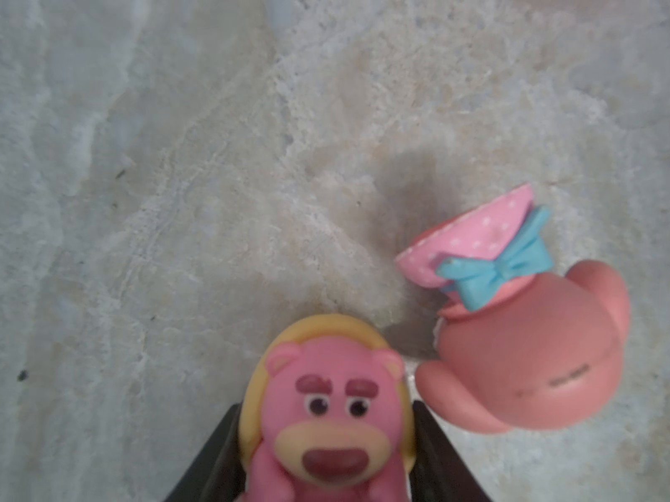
distance from camera to point (400, 445) = 7.4 cm
the pink bear z-depth = 6.3 cm
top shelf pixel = can't see any top shelf
point (491, 97) distance from point (167, 87) = 10.7 cm
